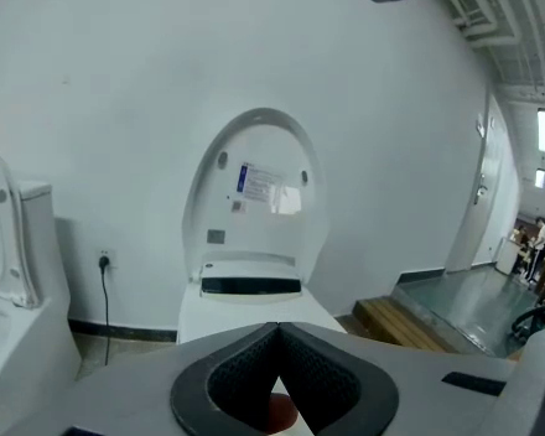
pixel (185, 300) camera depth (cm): 44
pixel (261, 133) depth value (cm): 55
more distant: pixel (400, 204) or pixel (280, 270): pixel (400, 204)
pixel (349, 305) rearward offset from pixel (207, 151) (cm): 56
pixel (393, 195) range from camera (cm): 87
